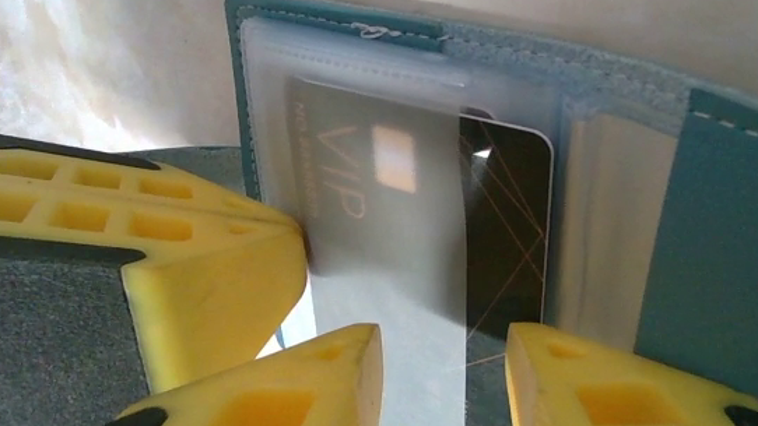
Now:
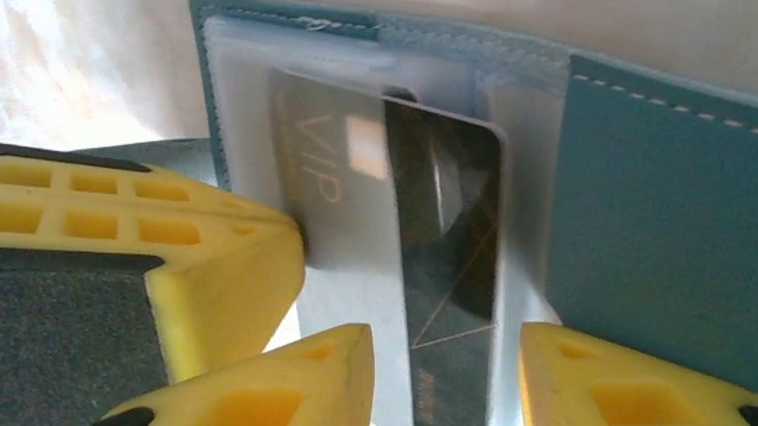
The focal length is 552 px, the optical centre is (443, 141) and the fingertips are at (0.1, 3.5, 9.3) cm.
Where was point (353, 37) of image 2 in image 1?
[414, 47]
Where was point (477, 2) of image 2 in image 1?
[564, 13]
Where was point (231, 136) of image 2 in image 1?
[263, 147]
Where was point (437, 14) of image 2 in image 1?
[518, 28]
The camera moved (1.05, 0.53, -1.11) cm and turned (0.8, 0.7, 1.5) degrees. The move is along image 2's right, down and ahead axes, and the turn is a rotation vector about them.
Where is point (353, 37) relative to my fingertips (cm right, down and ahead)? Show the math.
Match in image 1: (414, 47)
Lens distortion: small
With the camera's turn undone = (414, 47) rotated by (-0.8, -0.7, -1.5) degrees = (405, 56)
Parallax in x = 405 − 353 = 52 px
Pixels from centre = 405 − 443 = -38 px
Depth = (focal length × move right − pixels from centre × move ahead) ÷ parallax = (552 × 1.05 − (-38) × (-1.11)) ÷ 52 = (579.6 − 42.18) ÷ 52 = 537.42 ÷ 52 = 10.3 cm
Right of the camera = (x − centre x) × depth ÷ focal length = (353 − 443) × 10.3 ÷ 552 = -1.7 cm
Down from the camera = (y − centre y) × depth ÷ focal length = (37 − 141) × 10.3 ÷ 552 = -1.9 cm
Offset = (right, down, depth) − fingertips = (-1.7, -1.9, 10.3) − (0.1, 3.5, 9.3) = (-1.8, -5.4, 1.0) cm
If I closed now, would that point be between the fingertips? no
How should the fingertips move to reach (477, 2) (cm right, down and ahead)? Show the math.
Match in image 1: (564, 13)
Lens distortion: small
With the camera's turn undone = (564, 13) rotated by (-0.8, -0.7, -1.5) degrees = (553, 18)
Parallax in x = 553 − 477 = 76 px
Pixels from centre = 553 − 443 = 110 px
Depth = (focal length × move right − pixels from centre × move ahead) ÷ parallax = (552 × 1.05 − 110 × (-1.11)) ÷ 76 = (579.6 − (-122.1)) ÷ 76 = 701.7 ÷ 76 = 9.2 cm
Right of the camera = (x − centre x) × depth ÷ focal length = (477 − 443) × 9.2 ÷ 552 = 0.6 cm
Down from the camera = (y − centre y) × depth ÷ focal length = (2 − 141) × 9.2 ÷ 552 = -2.3 cm
Offset = (right, down, depth) − fingertips = (0.6, -2.3, 9.2) − (0.1, 3.5, 9.3) = (0.5, -5.8, -0.1) cm
If I closed now, would that point be between the fingertips? no
